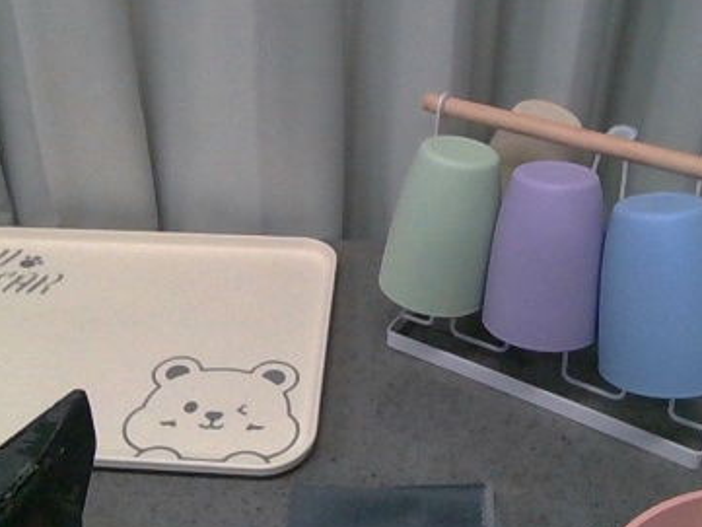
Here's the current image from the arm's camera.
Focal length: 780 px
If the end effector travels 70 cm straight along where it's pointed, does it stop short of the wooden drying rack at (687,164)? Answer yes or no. no
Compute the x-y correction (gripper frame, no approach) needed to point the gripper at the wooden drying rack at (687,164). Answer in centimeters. 20.5 cm right, 12.7 cm down
